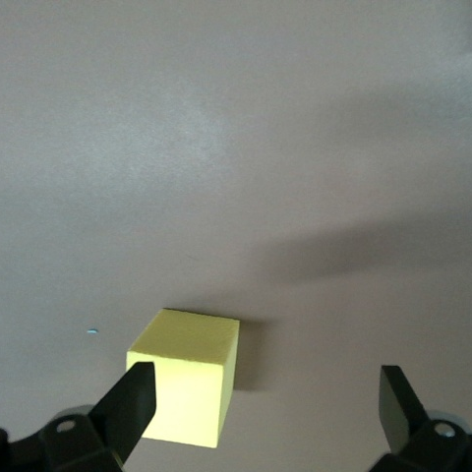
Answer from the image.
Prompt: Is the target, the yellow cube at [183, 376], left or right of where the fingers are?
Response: Left

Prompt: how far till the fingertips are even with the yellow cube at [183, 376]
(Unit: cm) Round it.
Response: Approx. 7 cm

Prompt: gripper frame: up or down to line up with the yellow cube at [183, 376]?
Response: Down

